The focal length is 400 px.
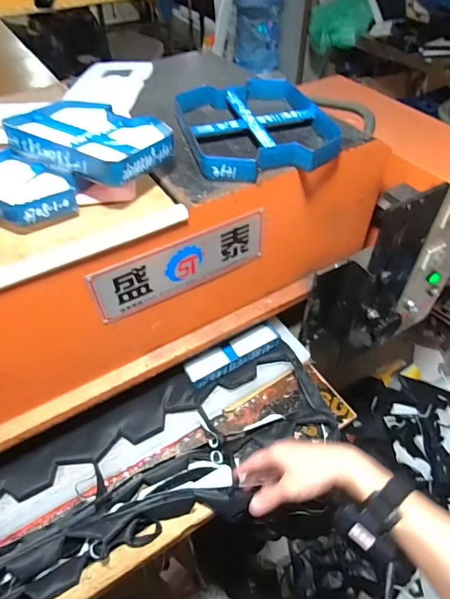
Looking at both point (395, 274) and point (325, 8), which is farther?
point (325, 8)

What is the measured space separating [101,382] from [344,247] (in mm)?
525

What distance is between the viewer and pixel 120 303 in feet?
1.867

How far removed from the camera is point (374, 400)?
1.412 m

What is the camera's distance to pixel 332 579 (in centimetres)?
135.0

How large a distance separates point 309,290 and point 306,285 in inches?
0.52

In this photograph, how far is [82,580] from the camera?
1.828ft

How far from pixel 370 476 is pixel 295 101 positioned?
628 mm

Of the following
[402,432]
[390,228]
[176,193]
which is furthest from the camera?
[402,432]

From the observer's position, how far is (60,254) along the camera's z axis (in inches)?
19.13

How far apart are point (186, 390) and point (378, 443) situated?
2.939ft

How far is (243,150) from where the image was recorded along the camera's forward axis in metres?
0.633

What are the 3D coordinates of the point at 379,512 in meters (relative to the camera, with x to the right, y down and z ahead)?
(0.169, 0.233, 0.433)

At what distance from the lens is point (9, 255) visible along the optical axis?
0.480m

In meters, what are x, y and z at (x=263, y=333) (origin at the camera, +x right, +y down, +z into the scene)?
(0.077, 0.068, 0.795)

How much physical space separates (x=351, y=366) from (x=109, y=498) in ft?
4.913

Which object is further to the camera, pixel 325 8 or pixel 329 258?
pixel 325 8

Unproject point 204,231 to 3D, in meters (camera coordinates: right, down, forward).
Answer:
(-0.030, -0.096, 0.563)

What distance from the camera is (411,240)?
73.9cm

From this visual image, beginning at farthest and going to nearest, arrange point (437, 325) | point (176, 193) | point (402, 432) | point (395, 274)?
point (437, 325) > point (402, 432) > point (395, 274) > point (176, 193)

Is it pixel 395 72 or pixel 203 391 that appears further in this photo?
pixel 395 72

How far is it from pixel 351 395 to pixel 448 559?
1142 millimetres

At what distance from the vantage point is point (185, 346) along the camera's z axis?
0.702m
